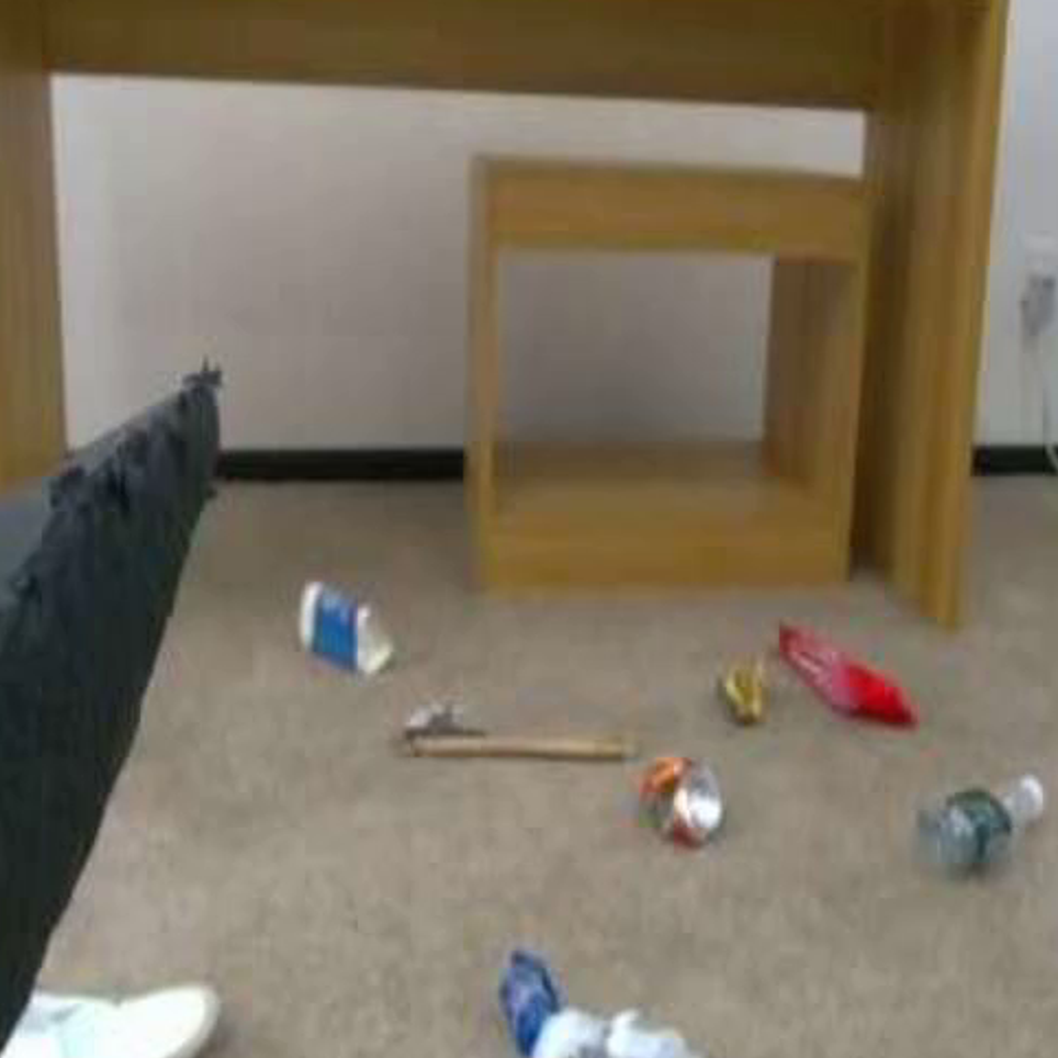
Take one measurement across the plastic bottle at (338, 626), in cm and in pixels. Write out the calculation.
Physical span ~ 13.2 cm
Opposite edges: (299, 607), (392, 653)
Apparent span = sqrt((392 - 299)**2 + (653 - 607)**2) = 104 px
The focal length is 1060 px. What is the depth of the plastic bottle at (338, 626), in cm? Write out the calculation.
Distance from the camera = focal length * physical span / apparent span = 1060 * 13.2 / 104 = 134.5 cm
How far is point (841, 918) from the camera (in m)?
0.961
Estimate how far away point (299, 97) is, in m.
1.887
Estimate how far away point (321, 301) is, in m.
1.936
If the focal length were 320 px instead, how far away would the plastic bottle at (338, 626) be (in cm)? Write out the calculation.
Distance from the camera = focal length * physical span / apparent span = 320 * 13.2 / 104 = 40.6 cm
